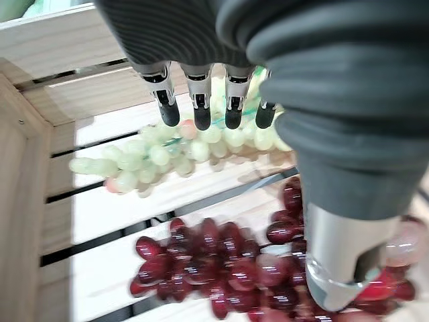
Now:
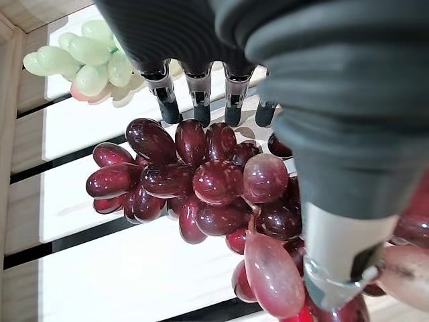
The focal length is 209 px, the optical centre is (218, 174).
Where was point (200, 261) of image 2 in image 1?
out of view
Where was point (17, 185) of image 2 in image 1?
[47, 268]
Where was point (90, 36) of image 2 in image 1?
[130, 150]
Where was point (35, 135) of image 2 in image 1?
[66, 221]
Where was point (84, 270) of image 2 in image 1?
out of view
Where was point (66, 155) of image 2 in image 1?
[95, 239]
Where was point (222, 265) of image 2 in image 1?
out of view
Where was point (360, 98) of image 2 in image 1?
on the gripper
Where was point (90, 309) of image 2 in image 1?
out of view
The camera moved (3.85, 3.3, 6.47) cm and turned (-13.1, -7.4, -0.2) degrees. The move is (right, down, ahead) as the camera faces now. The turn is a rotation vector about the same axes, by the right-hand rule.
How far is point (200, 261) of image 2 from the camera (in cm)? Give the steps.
Match in image 1: out of view, so can't triangulate
Depth ≈ 14.8 cm
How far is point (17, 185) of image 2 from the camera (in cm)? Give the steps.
Match in image 1: (47, 268)
Lens distortion: small
With the camera's turn undone = (47, 268) rotated by (13.1, 7.4, 0.2) degrees = (97, 209)
Shift in x = 97 − 17 = 80 px
Pixels from centre = 97 − 218 = -121 px
Depth = (focal length × move right − pixels from centre × move ahead) / shift = (209 × 3.85 − (-121) × 6.47) / 80 = (804.65 − (-782.87)) / 80 = 1587.52 / 80 = 19.8 cm
